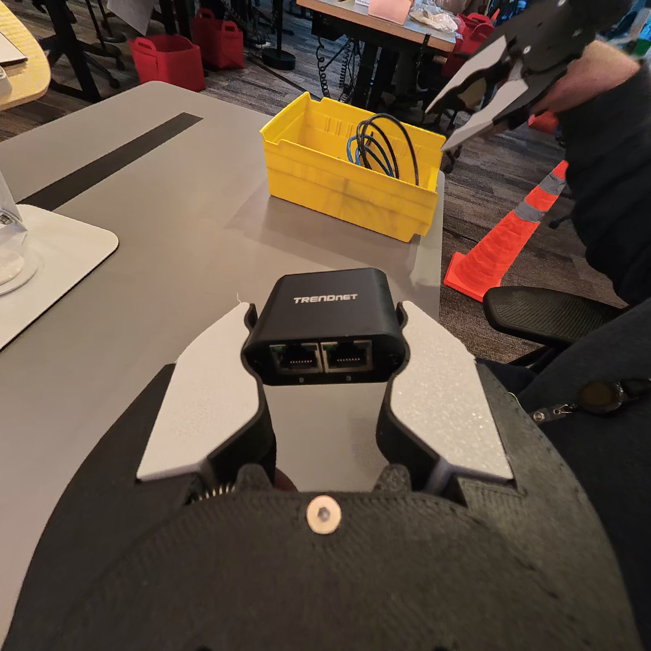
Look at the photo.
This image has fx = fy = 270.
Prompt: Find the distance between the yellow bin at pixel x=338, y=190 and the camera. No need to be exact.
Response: About 44cm.

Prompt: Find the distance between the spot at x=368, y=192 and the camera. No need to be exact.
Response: About 43cm.

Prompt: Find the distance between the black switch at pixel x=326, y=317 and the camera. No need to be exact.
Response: About 9cm.

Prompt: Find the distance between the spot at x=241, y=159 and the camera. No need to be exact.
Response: About 55cm.

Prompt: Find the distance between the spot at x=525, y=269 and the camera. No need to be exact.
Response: About 173cm.

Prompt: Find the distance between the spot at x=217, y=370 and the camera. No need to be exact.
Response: About 9cm.

